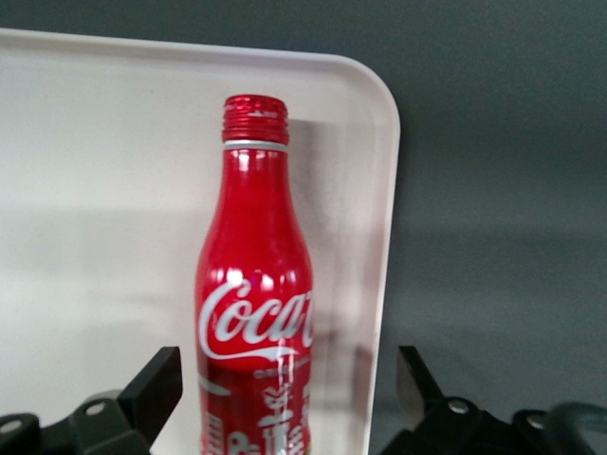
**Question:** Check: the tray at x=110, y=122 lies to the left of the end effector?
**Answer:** Yes

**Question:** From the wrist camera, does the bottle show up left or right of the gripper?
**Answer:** left

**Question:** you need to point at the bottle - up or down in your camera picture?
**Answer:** up

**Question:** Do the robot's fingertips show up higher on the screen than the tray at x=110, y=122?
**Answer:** No

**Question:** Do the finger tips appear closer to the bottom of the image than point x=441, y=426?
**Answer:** No

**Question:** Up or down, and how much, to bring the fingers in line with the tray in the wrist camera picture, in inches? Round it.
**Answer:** up: 4

